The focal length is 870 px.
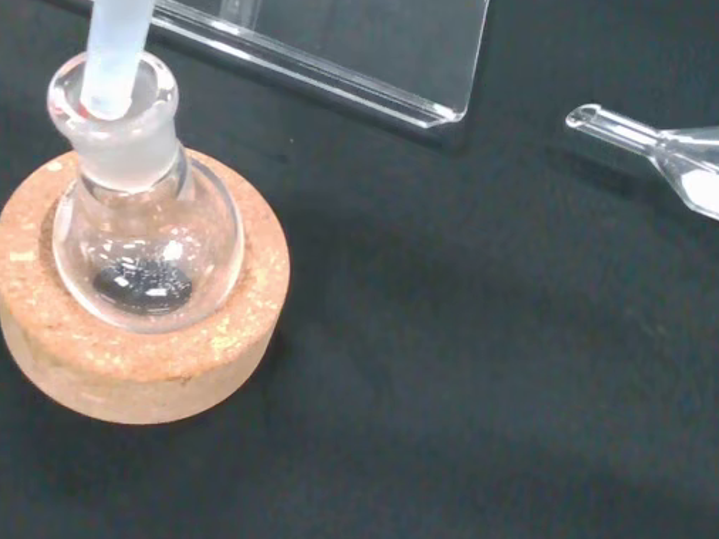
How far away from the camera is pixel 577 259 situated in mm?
323

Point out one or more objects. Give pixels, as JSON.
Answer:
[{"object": "funnel stem", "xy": [125, 29]}, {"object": "small clear scoop", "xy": [714, 169]}]

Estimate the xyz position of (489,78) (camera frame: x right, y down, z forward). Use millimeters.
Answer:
(54, -79, 362)

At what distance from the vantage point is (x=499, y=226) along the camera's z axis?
0.320 m

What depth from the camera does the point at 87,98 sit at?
181 millimetres

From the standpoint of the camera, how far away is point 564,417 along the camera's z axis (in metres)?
0.283

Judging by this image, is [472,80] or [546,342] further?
[472,80]

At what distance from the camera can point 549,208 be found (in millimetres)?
332

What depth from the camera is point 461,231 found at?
0.313m

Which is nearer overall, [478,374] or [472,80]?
[478,374]

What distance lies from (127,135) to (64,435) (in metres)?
0.091

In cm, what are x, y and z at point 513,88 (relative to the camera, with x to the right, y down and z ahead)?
(6.4, -7.5, 36.3)

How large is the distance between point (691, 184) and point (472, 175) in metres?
0.094

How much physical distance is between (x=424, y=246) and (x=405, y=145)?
0.046 m

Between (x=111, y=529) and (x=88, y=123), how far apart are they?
0.106 m

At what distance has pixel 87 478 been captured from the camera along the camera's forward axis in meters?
0.228

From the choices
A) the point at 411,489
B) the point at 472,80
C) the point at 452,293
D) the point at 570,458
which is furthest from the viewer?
the point at 472,80

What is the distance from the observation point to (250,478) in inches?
9.49
